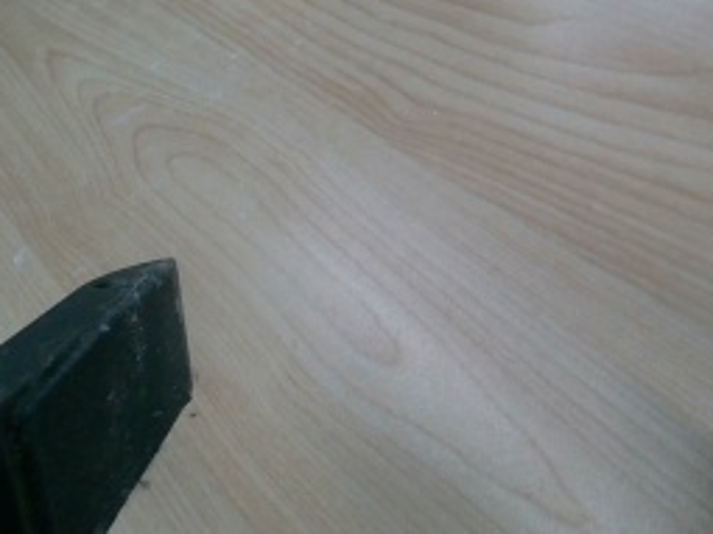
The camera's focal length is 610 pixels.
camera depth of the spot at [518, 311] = 132 millimeters
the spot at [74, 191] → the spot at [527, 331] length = 141 millimeters
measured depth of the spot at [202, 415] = 134 millimeters
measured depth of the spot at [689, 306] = 123 millimeters
